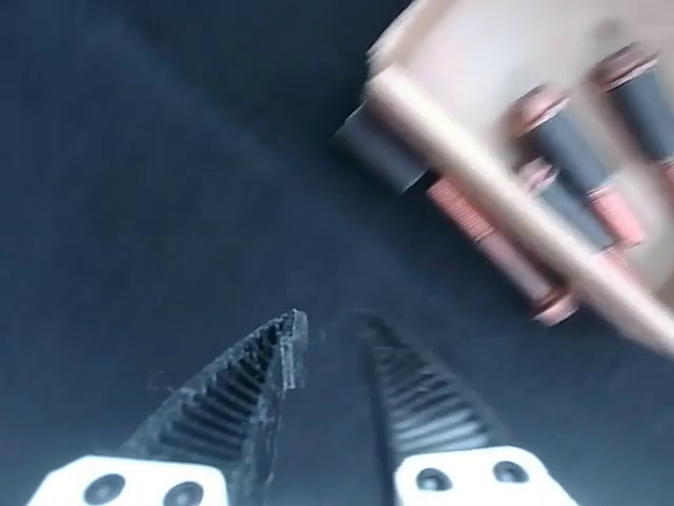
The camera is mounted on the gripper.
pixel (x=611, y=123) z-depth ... 199 mm
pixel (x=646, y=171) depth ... 204 mm
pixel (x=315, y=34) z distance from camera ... 188 mm
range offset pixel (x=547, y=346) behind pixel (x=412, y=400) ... 106 mm
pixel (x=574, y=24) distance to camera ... 195 mm
